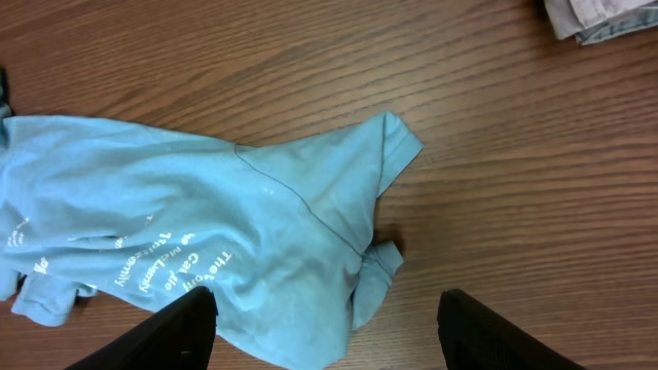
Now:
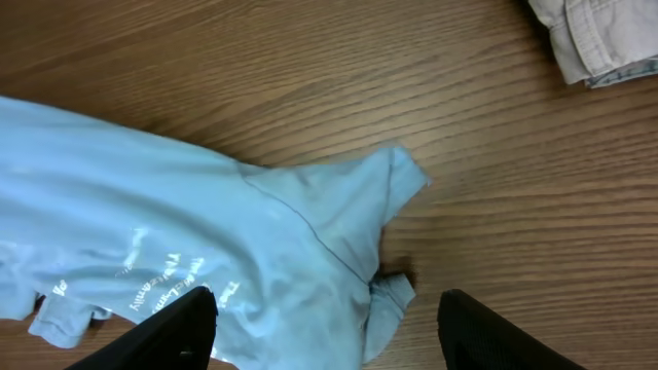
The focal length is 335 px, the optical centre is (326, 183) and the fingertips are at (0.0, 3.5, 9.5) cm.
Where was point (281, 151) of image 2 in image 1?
[264, 119]
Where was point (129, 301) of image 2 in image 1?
[113, 277]
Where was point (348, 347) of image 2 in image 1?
[337, 319]
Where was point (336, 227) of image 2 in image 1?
[329, 199]
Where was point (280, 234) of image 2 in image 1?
[272, 210]
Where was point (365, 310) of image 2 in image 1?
[355, 280]
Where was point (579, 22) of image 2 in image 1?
out of view
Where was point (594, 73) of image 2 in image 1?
[586, 25]
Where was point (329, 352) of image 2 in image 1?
[318, 325]
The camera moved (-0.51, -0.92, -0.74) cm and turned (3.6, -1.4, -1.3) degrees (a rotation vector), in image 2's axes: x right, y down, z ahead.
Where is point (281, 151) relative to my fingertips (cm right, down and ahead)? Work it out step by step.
Same point in image 1: (264, 119)
Lens distortion: small
Without the rotation = (264, 119) rotated by (-3.6, 1.4, 1.3) degrees = (274, 140)
Shift in y = 140 - 151 = -11 px
Pixels from centre = 140 - 183 = -43 px
Depth = (focal length * move down - pixels from centre * move ahead) / shift = (335 * (-0.92) - (-43) * (-0.74)) / (-11) = (-308.2 - 31.82) / (-11) = -340.02 / (-11) = 30.9 cm
Right of the camera = (x - centre x) * depth / focal length = (281 - 326) * 30.9 / 335 = -4.2 cm
Down from the camera = (y - centre y) * depth / focal length = (151 - 183) * 30.9 / 335 = -3.0 cm
Offset = (right, down, depth) - fingertips = (-4.2, -3.0, 30.9) - (0.0, 3.5, 9.5) = (-4.2, -6.5, 21.4) cm
Would the fingertips close on that exact spot? no
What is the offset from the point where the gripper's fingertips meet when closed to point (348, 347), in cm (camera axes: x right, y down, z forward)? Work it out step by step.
Same point in image 1: (337, 319)
Lens distortion: small
Without the rotation = (337, 319) rotated by (-3.6, 1.4, 1.3) degrees = (342, 345)
Shift in x = 342 - 348 = -6 px, too small to triangulate
Estimated depth ~ 25.5 cm
Right of the camera = (x - centre x) * depth / focal length = (348 - 326) * 25.5 / 335 = 1.7 cm
Down from the camera = (y - centre y) * depth / focal length = (347 - 183) * 25.5 / 335 = 12.5 cm
Offset = (right, down, depth) - fingertips = (1.7, 12.5, 25.5) - (0.0, 3.5, 9.5) = (1.7, 9.0, 16.0) cm
Would the fingertips close on that exact spot? no
